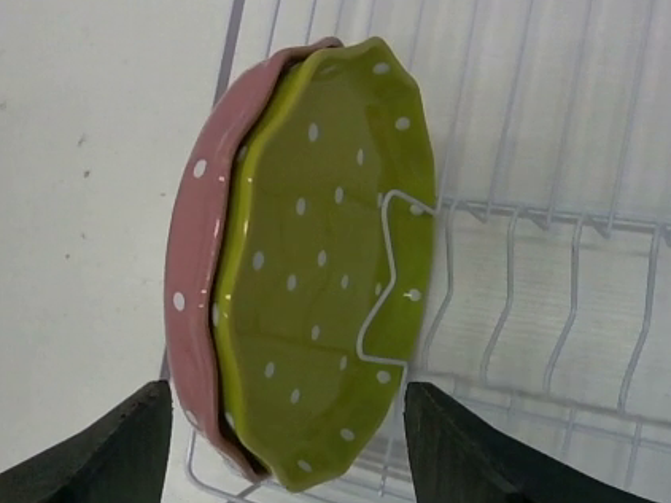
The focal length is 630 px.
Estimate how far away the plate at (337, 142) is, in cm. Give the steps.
True size: about 17.8 cm
Edge pixels: (287, 487), (361, 43)
Apparent size = sqrt((361 - 287)^2 + (487 - 43)^2) = 450 px
Distance = focal length * true size / apparent size = 630 * 17.8 / 450 = 24.9 cm
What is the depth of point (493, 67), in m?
0.36
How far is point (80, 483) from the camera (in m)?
0.09
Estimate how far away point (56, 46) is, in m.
0.49
